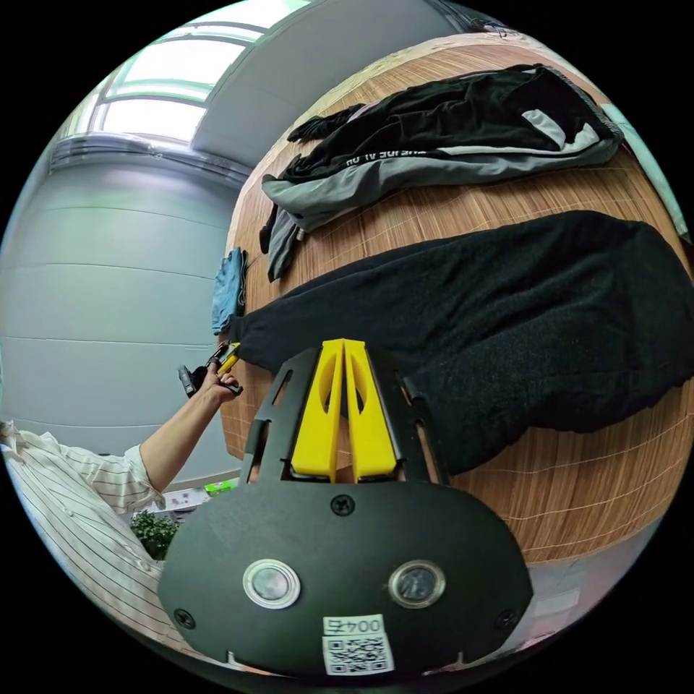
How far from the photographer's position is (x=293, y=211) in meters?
0.35

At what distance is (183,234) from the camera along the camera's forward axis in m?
1.16

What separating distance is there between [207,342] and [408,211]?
1534 millimetres

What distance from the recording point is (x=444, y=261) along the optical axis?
8.53 inches

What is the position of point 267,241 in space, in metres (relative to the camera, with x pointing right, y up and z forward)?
(-0.234, 0.317, 0.501)

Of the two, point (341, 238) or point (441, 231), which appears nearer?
point (441, 231)

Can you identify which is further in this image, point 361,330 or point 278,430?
point 361,330

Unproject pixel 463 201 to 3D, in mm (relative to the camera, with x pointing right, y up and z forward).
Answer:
(161, 211, 208)

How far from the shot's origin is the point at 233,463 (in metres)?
1.27

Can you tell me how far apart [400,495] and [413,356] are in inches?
8.24

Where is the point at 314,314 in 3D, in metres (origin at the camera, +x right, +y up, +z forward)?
(-0.061, 0.068, 0.358)

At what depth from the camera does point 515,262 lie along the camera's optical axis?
16.2cm

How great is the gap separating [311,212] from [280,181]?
177 millimetres

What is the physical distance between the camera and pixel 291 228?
42.7 cm

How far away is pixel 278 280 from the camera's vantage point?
1.645ft

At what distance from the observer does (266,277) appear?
0.55 metres

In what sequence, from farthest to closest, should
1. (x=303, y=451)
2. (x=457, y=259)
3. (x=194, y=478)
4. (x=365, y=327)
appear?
(x=194, y=478)
(x=365, y=327)
(x=457, y=259)
(x=303, y=451)

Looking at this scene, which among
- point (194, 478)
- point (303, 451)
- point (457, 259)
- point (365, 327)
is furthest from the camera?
point (194, 478)

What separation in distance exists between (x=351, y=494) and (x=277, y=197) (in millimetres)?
521

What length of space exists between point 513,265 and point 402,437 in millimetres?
225

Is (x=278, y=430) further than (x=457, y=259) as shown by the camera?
No

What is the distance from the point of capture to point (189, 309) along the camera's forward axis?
1.20 m

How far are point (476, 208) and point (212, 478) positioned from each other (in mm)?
1889
